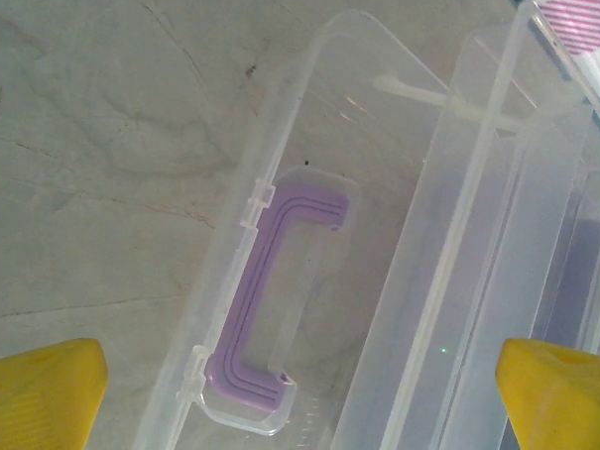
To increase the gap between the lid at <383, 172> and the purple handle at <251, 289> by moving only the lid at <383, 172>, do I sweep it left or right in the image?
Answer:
Right.
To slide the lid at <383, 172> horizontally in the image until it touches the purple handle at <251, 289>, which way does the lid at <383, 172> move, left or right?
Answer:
Left.
